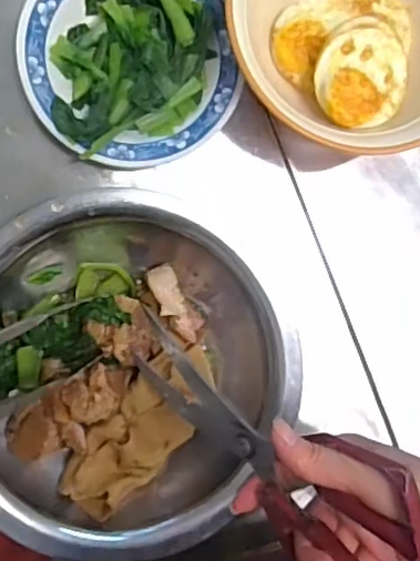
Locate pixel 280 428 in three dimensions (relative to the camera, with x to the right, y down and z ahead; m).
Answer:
(0.039, 0.082, 0.383)

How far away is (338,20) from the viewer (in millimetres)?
544

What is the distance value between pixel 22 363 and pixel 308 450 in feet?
0.76

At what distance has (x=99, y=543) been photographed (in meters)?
0.49

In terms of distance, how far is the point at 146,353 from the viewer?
20.75 inches

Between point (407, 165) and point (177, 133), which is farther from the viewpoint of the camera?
point (407, 165)

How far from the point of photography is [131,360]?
528 mm

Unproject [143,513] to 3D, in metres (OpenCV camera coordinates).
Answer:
(-0.054, 0.189, 0.553)

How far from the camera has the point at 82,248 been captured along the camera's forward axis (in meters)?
0.54

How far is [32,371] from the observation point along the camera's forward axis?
50.8 centimetres

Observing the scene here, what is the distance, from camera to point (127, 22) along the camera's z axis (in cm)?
51.8

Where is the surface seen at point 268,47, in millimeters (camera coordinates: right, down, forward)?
(46, -187, 544)

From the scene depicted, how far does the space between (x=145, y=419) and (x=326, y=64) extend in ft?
1.00

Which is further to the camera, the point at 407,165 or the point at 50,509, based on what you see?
the point at 407,165

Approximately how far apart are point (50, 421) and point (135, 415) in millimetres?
64

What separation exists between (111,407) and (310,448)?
7.20 inches

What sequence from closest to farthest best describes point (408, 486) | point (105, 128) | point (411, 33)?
point (408, 486), point (105, 128), point (411, 33)

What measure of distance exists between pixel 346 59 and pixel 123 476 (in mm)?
360

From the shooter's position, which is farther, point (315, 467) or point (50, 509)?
point (50, 509)

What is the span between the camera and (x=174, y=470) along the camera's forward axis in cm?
56.5

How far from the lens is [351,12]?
1.795ft

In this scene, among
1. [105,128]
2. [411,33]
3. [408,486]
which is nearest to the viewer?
[408,486]

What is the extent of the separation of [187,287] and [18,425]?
0.17 meters
